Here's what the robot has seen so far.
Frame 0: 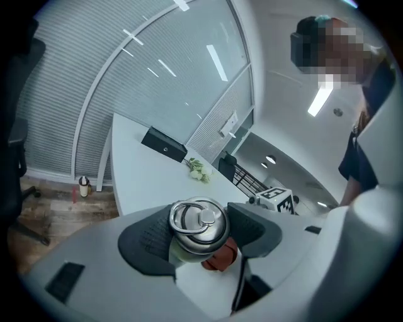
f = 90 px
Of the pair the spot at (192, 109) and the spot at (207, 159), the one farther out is the spot at (207, 159).
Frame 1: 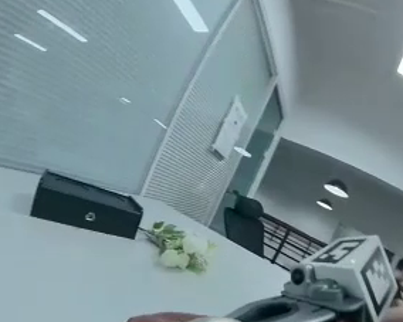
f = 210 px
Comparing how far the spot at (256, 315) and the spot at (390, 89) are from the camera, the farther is the spot at (390, 89).
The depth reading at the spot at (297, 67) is 270 centimeters.
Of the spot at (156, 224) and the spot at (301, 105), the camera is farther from the spot at (301, 105).
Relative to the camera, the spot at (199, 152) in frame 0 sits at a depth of 163 centimeters.
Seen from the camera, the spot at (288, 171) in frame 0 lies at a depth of 292 centimeters.
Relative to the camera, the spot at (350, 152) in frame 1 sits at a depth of 275 centimeters.
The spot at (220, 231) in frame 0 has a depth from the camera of 7 centimeters.
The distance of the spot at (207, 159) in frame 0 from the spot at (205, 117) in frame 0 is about 101 centimeters.
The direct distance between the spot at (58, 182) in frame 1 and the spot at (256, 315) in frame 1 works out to 51 centimeters.
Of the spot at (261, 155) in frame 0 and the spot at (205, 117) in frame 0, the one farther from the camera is the spot at (261, 155) in frame 0.
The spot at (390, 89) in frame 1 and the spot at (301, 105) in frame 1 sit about 133 centimeters from each other.
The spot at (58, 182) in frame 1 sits 47 centimeters from the camera.
